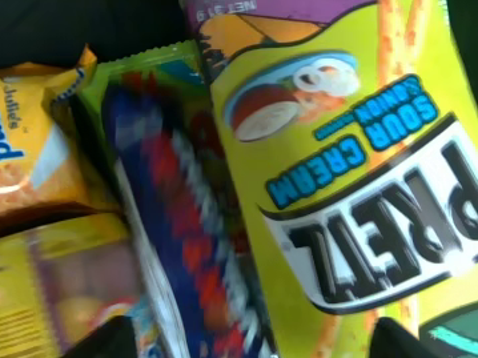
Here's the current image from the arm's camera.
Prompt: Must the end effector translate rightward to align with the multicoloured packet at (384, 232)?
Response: yes

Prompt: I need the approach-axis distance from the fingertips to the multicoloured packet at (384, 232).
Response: 0.031 m

